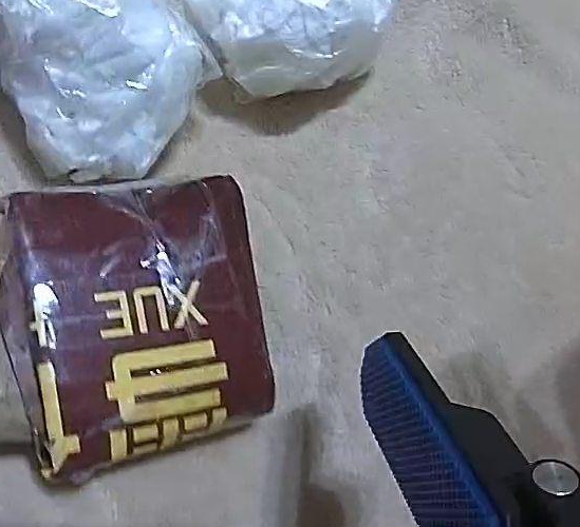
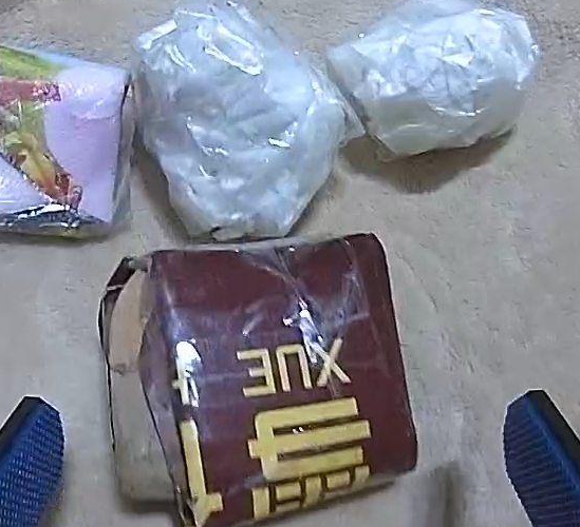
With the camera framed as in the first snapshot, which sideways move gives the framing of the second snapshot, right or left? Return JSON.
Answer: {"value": "left"}
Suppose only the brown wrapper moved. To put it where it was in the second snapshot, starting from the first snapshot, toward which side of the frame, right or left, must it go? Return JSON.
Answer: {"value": "right"}
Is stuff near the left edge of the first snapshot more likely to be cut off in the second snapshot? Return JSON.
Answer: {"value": "no"}
